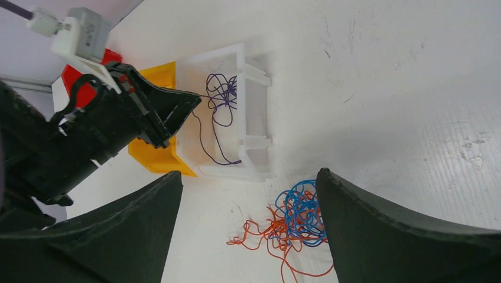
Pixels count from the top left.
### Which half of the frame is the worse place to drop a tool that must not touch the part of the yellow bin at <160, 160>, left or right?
left

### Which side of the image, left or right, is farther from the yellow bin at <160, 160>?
right

